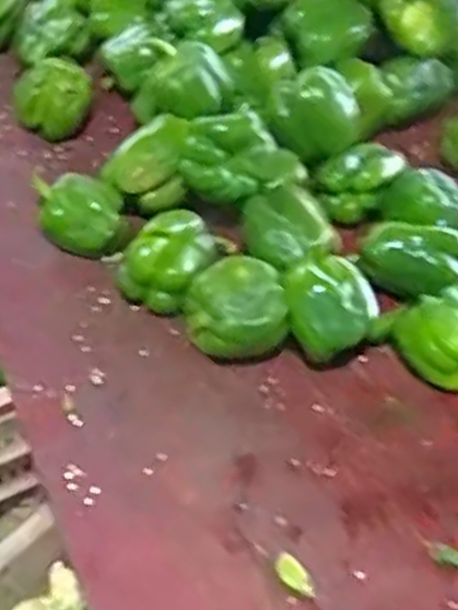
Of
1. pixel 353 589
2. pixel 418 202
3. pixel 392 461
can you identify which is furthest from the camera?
pixel 418 202

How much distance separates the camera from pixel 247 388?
68.1cm

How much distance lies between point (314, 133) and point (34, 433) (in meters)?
0.369

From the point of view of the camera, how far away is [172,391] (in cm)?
67.4

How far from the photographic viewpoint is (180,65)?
2.487ft

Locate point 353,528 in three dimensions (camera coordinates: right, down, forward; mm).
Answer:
(86, 156, 627)

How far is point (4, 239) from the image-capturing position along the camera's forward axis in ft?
2.401

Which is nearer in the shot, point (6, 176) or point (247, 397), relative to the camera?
point (247, 397)

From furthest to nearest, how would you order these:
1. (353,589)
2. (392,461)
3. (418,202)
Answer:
(418,202) > (392,461) > (353,589)

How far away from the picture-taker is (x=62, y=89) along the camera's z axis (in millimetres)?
789

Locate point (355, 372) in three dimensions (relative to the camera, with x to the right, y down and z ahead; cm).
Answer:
(10.1, 5.3, 71.0)

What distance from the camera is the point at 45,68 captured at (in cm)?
79.4

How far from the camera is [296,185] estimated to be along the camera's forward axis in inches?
30.12

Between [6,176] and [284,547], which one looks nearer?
[284,547]

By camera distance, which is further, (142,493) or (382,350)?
(382,350)

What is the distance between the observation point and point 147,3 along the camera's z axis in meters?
0.894

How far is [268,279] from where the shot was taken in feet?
2.193

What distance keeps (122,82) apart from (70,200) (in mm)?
190

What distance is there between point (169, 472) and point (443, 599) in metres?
0.201

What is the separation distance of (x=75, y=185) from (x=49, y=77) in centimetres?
14.6

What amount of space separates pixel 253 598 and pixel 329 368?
197mm

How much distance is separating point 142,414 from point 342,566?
0.177 meters

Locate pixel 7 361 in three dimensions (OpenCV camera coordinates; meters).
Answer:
(-0.177, 0.045, 0.661)
